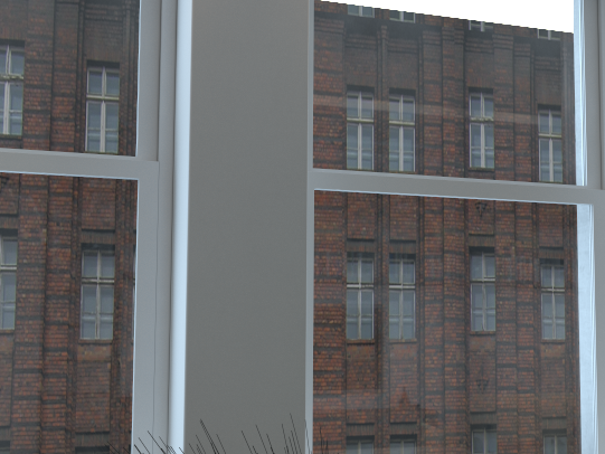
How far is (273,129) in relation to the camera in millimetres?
3354

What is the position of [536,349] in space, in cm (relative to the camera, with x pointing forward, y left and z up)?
(390, -94, -49)

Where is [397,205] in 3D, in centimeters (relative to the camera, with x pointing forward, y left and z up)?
(381, -37, 8)

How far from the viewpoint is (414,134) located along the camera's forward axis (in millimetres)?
3899

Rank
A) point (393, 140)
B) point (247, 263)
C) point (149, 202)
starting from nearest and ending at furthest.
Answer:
point (247, 263), point (149, 202), point (393, 140)

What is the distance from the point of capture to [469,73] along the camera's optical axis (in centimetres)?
400

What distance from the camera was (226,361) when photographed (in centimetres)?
322

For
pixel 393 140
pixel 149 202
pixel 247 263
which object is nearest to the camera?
pixel 247 263

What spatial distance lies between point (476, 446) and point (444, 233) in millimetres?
840

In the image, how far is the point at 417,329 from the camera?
3.77 meters

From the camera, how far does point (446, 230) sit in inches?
152

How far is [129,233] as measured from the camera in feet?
11.5

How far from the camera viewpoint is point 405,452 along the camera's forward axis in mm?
3706

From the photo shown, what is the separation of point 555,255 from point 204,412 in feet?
5.33

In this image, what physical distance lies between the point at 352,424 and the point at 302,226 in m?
0.82

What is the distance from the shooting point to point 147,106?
362 centimetres

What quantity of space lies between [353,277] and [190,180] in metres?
0.80

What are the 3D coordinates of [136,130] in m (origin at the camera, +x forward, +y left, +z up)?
(3.61, 0.58, 0.34)

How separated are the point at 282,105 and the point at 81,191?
0.76m

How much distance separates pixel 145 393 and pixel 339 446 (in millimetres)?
731

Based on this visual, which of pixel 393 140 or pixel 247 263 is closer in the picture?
pixel 247 263

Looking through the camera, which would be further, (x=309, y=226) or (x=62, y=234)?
(x=309, y=226)

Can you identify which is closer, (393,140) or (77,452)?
(77,452)
